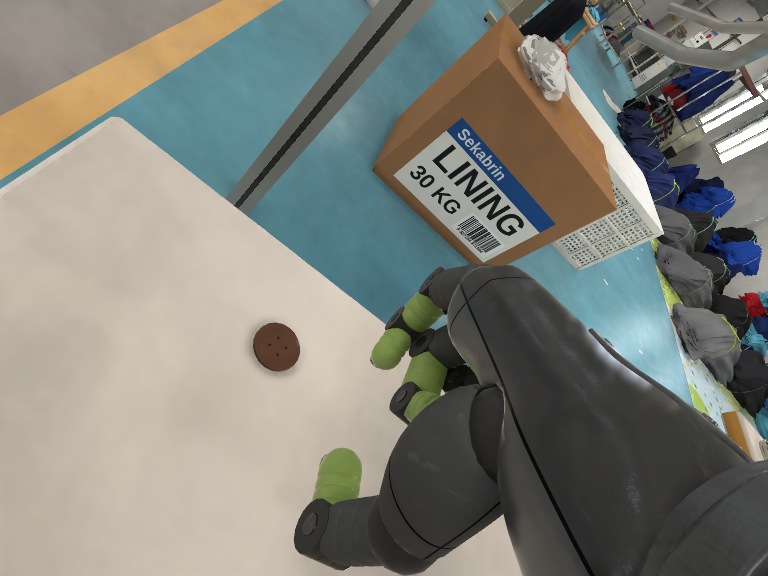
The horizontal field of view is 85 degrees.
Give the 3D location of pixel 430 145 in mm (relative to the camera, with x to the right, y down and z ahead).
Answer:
(173, -531, 1573)

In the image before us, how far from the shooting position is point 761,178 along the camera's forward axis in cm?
747.7

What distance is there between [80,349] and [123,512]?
68mm

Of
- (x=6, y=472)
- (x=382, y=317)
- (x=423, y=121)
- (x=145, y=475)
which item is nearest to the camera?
(x=6, y=472)

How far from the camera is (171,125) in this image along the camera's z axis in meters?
1.16

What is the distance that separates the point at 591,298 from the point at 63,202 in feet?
10.03

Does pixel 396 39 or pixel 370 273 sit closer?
pixel 396 39

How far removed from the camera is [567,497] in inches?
2.73

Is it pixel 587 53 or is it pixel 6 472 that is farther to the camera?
pixel 587 53

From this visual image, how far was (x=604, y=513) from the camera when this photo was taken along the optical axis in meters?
0.07

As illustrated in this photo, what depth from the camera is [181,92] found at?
1230 mm

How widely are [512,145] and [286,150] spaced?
1081 mm

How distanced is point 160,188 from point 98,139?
0.04m

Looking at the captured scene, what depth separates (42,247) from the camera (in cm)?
18.2

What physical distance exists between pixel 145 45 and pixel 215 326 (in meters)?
1.36

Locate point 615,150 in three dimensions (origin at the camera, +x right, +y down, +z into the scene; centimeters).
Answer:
(138.6, -82.3, 252.8)

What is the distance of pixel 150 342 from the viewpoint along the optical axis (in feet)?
0.64

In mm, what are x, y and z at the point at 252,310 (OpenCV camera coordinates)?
(-74, 13, 237)

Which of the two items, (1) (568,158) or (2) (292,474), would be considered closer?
(2) (292,474)

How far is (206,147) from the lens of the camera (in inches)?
47.72

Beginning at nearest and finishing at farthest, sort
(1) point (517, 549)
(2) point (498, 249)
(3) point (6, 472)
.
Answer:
(1) point (517, 549), (3) point (6, 472), (2) point (498, 249)

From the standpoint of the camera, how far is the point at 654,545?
60 millimetres

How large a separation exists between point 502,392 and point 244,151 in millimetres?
1365
